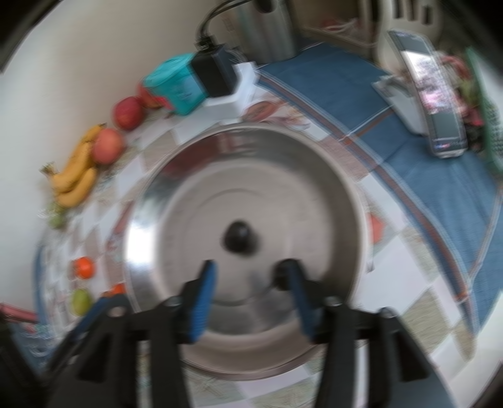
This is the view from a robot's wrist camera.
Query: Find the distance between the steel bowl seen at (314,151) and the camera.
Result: Approximately 15.0 cm.
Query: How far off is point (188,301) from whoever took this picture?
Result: Approximately 7.9 cm.
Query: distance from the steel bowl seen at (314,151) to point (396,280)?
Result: Approximately 13.4 cm.
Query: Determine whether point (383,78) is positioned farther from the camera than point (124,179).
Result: No.
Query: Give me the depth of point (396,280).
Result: Approximately 12.4 cm.
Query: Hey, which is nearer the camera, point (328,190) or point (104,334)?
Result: Point (104,334).
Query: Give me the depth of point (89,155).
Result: Approximately 28.3 cm.
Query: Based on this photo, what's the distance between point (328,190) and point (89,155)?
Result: Approximately 43.6 cm.
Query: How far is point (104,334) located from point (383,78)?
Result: Approximately 37.3 cm.
